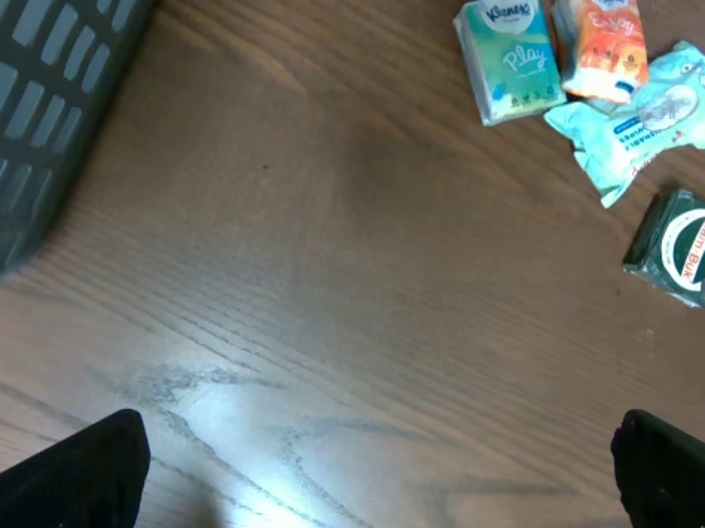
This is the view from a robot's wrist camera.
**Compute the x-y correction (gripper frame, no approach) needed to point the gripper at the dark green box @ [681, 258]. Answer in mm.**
right by 206; down by 64

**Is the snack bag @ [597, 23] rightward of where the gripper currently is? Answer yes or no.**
yes

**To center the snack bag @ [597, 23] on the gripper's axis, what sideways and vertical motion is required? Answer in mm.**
right by 133; up by 78

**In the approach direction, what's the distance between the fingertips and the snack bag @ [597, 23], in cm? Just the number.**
25.5

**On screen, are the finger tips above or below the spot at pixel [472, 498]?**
above

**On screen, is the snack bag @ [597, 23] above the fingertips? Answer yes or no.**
yes

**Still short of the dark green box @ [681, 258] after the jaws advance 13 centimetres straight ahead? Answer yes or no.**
yes

